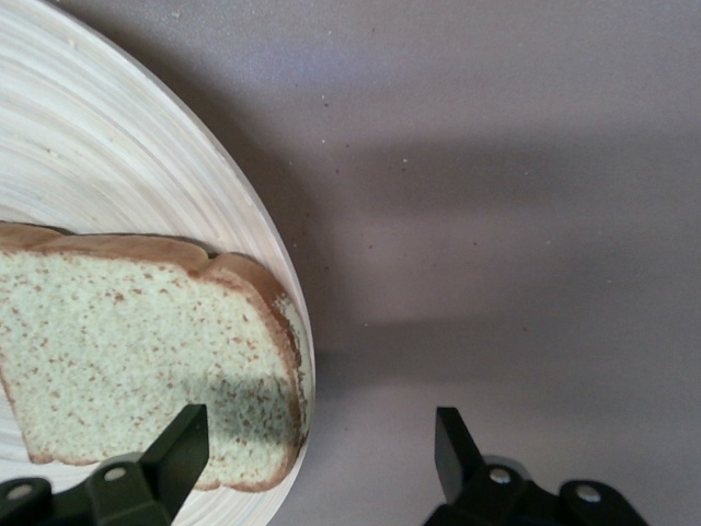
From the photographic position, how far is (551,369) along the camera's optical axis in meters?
0.20

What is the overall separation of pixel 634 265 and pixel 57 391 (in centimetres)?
25.3

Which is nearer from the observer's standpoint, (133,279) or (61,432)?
(133,279)

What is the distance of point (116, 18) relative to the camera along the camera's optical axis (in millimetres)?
157

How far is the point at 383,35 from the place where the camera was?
157 mm

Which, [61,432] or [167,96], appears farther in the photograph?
[61,432]

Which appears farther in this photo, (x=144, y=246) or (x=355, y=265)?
(x=355, y=265)

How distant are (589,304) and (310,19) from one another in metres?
0.17

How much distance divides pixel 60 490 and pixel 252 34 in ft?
0.78

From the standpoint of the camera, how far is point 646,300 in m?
0.19

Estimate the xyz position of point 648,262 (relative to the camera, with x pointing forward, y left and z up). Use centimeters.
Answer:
(18.4, -13.0, 0.1)

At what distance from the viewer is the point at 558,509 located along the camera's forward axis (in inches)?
3.93

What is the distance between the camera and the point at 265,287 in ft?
0.48

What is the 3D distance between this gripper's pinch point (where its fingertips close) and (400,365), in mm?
54

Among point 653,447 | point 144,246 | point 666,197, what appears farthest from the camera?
point 653,447

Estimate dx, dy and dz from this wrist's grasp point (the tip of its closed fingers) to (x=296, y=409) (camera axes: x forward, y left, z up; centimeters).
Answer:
(-0.7, 1.0, 0.6)

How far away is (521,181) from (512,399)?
0.11 metres

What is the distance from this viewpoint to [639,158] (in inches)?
6.68

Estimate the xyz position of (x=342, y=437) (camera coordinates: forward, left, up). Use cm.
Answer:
(22.0, 0.6, -9.0)

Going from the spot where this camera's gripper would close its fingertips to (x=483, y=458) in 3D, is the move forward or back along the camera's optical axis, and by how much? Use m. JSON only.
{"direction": "back", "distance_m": 0.047}

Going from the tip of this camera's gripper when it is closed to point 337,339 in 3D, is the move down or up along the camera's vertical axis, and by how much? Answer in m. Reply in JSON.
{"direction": "up", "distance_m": 0.025}

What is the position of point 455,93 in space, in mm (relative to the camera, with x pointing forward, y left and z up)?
(163, -39, 66)

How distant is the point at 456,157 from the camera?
17.1 cm

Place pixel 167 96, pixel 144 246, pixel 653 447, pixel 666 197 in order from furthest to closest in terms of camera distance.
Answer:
pixel 653 447, pixel 666 197, pixel 144 246, pixel 167 96

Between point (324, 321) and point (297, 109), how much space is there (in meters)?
0.09

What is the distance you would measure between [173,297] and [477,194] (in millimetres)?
125

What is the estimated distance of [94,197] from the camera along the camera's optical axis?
160 mm
